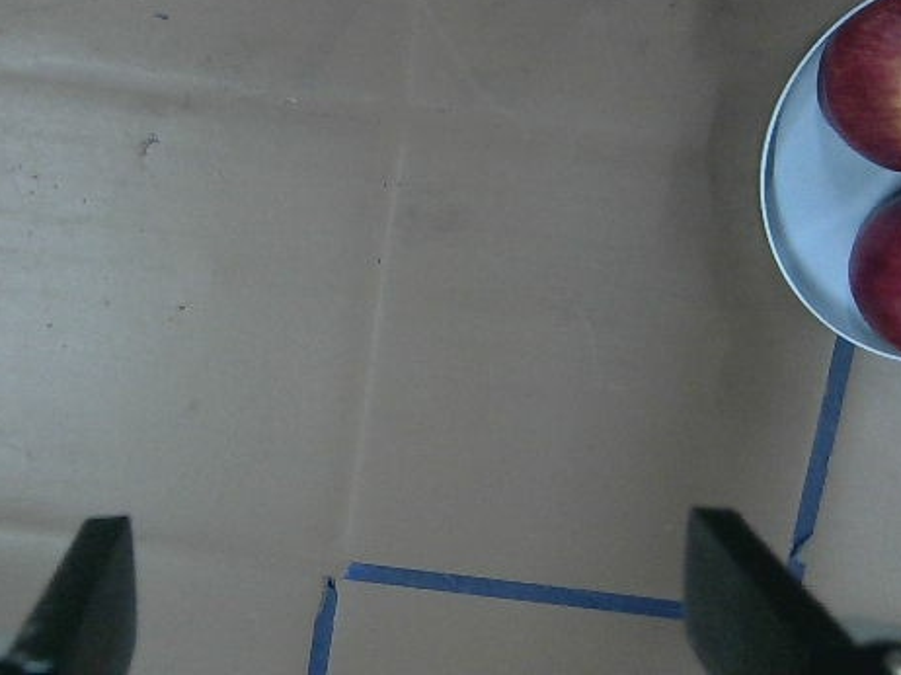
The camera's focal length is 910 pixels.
Query: Along the gripper's axis, how far is the paler apple at pixel column 890, row 61 ahead of the jaws, in centimeters?
Result: roughly 21 cm
Query: Measure the sideways offset of the paler apple at pixel column 890, row 61 from the jaws. Report lengths in centimeters.
Result: right 21 cm
Query: In the wrist camera's image, what's the vertical gap between the paler apple at pixel column 890, row 61 and the gripper's pointing direction, in centimeters?
Result: up 9 cm
